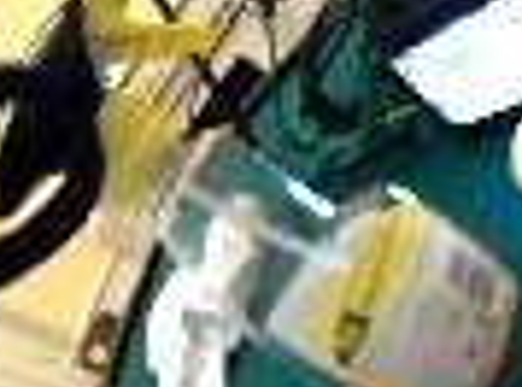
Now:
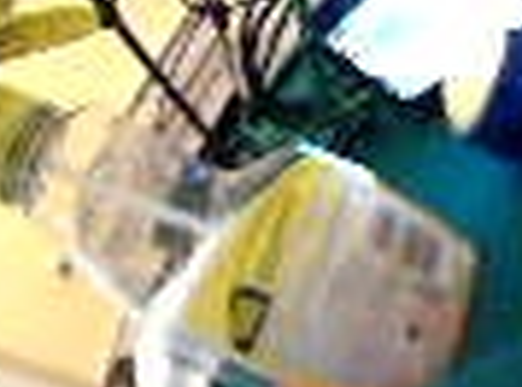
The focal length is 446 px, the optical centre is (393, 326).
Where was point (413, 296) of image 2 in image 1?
[474, 323]
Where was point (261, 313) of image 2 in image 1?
[359, 334]
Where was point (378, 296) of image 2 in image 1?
[448, 323]
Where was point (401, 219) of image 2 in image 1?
[469, 259]
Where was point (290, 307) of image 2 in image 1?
[382, 330]
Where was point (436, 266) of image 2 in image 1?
[492, 298]
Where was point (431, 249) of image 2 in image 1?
[488, 283]
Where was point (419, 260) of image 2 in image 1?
[480, 293]
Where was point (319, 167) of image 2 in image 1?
[411, 213]
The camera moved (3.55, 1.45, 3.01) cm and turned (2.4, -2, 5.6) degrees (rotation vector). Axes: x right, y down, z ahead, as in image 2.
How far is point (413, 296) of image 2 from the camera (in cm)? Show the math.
Match in image 1: (474, 323)
Lens distortion: small
Without the rotation = (474, 323) rotated by (-2.4, 2, -5.6) degrees = (490, 333)
Disparity in x = 490 - 413 = 77 px
Pixels from centre = 490 - 393 = 97 px
Depth = (focal length * move right - pixels from centre * move ahead) / disparity = (446 * 3.55 - 97 * 3.01) / 77 = (1583.3 - 291.97) / 77 = 1291.33 / 77 = 16.8 cm
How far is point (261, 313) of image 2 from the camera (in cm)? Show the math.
Match in image 1: (359, 334)
Lens distortion: small
Without the rotation = (359, 334) rotated by (-2.4, 2, -5.6) degrees = (376, 355)
Disparity in x = 376 - 261 = 115 px
Pixels from centre = 376 - 393 = -17 px
Depth = (focal length * move right - pixels from centre * move ahead) / disparity = (446 * 3.55 - (-17) * 3.01) / 115 = (1583.3 - (-51.17)) / 115 = 1634.47 / 115 = 14.2 cm
